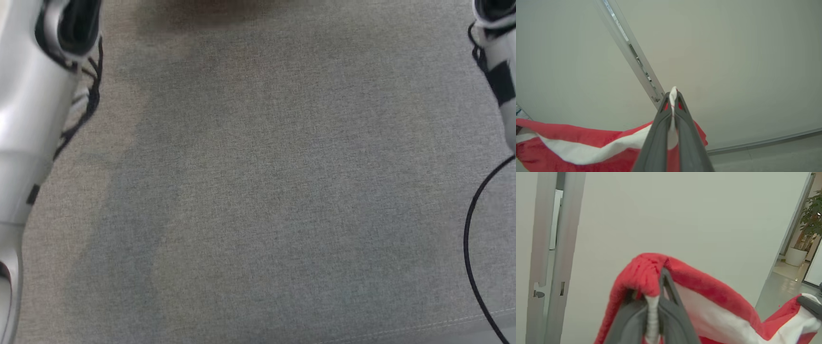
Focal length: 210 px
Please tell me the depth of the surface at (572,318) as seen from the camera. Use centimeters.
47.9 centimetres
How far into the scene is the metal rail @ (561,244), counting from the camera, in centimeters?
41.2 centimetres
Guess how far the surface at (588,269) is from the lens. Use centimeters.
46.5 centimetres
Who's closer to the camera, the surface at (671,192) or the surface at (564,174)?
The surface at (564,174)
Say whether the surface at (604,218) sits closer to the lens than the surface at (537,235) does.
No
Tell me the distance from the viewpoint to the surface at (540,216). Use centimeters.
36.8 centimetres
